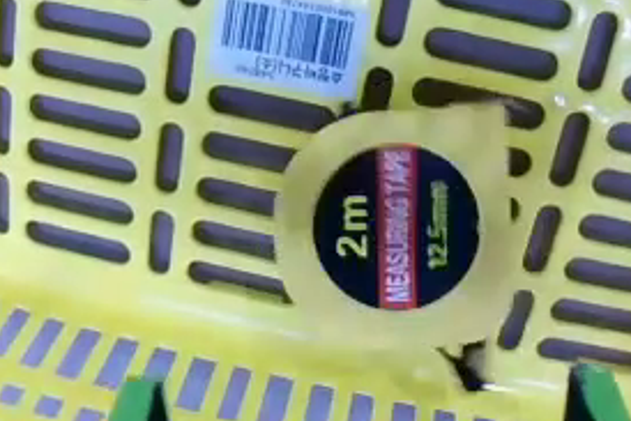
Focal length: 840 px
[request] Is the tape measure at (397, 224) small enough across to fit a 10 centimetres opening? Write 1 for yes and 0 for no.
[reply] 1
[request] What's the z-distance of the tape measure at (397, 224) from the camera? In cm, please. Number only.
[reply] 20.5
